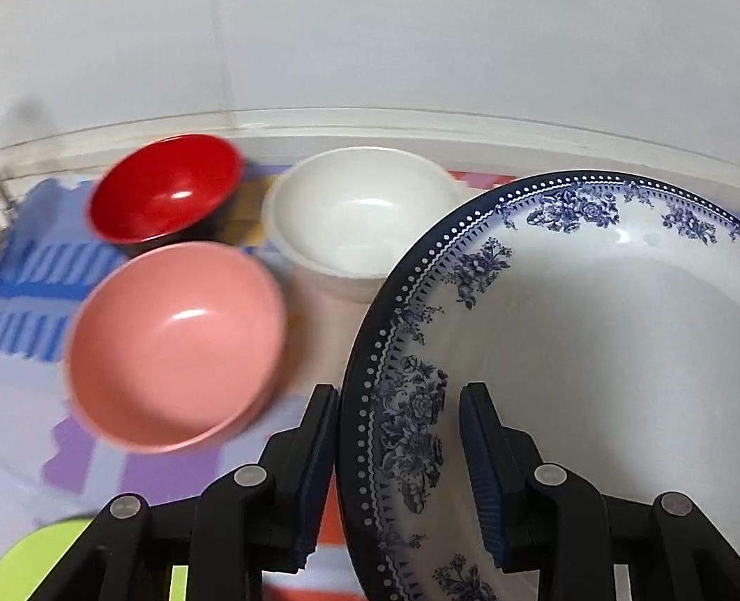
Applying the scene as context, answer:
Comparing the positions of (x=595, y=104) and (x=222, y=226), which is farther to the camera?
(x=595, y=104)

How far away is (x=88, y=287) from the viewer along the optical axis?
28.6 cm

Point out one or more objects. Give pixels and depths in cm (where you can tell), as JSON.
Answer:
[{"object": "pink bowl", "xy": [175, 344], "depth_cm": 24.3}, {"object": "lime-green plate", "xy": [21, 581]}, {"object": "white bowl", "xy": [360, 218], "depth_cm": 31.4}, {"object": "large blue-and-white floral plate", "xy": [614, 371], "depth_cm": 13.1}, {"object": "red bowl", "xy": [164, 194], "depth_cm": 30.6}]

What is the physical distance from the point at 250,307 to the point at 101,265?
6.66 inches

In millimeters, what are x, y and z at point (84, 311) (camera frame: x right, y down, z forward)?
(-167, 8, 210)

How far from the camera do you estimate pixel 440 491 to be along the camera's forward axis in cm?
10.8

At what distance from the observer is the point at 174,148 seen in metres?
0.298

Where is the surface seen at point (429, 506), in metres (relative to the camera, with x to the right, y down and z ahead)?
(0.015, 0.055, 0.105)

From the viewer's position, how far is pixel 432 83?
30.9 cm

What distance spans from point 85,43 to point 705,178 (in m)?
0.613

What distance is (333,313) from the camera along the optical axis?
0.276 meters

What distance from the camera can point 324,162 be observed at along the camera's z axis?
0.974 ft

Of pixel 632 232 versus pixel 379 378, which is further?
pixel 632 232

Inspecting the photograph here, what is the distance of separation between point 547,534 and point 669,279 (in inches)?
5.04

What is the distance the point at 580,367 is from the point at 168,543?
13.1cm

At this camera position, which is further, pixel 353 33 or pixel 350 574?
pixel 353 33

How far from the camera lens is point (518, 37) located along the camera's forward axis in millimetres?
269

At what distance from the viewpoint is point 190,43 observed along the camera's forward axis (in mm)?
277
